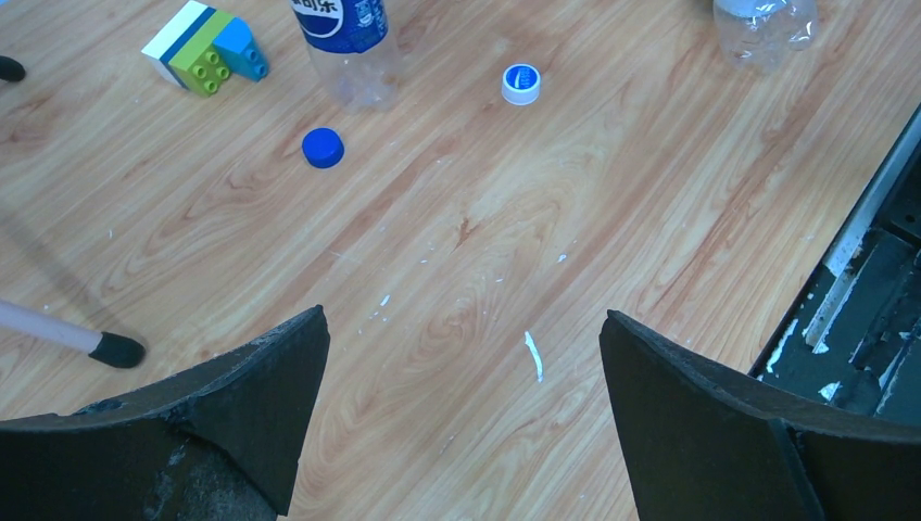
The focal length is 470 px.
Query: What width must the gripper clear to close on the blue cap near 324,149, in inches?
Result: Approximately 1.2 inches.
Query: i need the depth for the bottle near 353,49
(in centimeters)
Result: Approximately 31.4 centimeters.
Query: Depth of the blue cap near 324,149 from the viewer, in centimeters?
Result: Approximately 35.4 centimeters.
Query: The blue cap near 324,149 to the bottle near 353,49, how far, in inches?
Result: Approximately 3.0 inches.
